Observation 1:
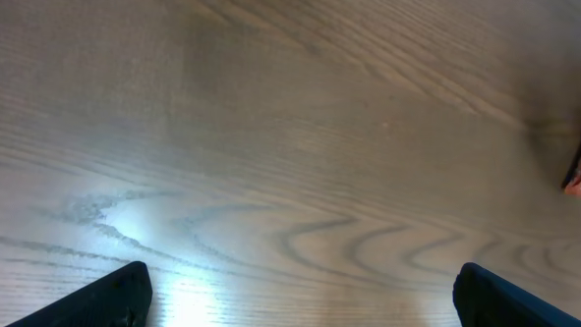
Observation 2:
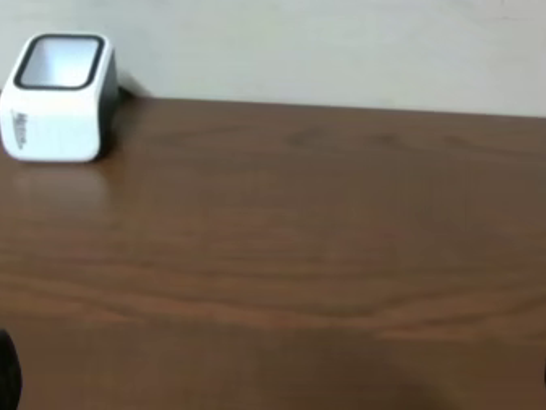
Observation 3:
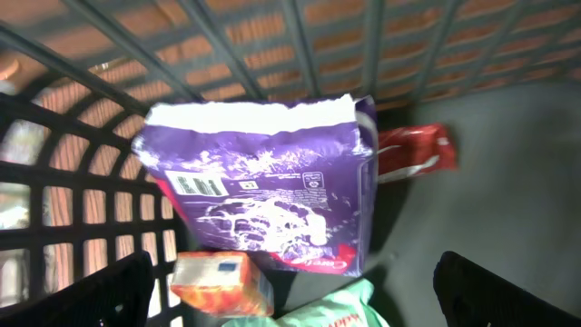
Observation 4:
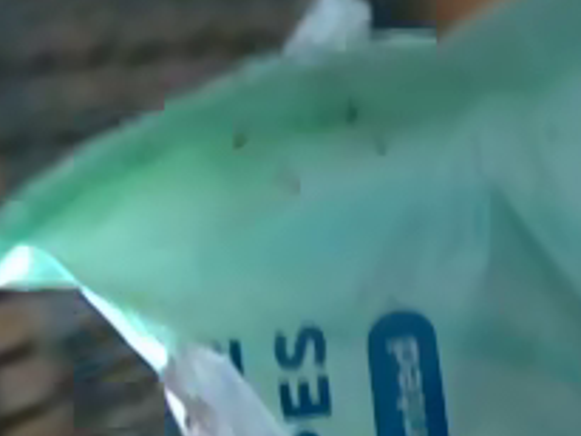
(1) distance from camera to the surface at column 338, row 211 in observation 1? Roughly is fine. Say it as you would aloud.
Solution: Forty centimetres.
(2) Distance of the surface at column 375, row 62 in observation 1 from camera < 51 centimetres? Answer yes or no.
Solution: Yes.
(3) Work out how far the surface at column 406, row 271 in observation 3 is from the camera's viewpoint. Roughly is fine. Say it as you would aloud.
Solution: Twenty-three centimetres.
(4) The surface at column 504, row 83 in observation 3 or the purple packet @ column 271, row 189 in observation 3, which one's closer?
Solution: The purple packet @ column 271, row 189 in observation 3.
